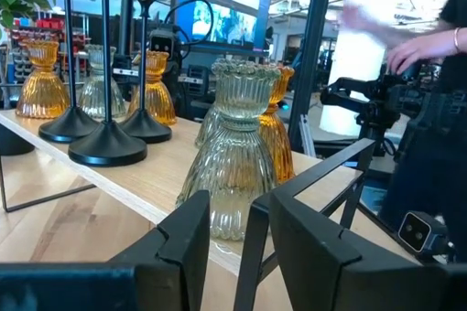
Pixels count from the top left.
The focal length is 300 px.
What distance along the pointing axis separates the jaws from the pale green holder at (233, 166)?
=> approximately 5 cm
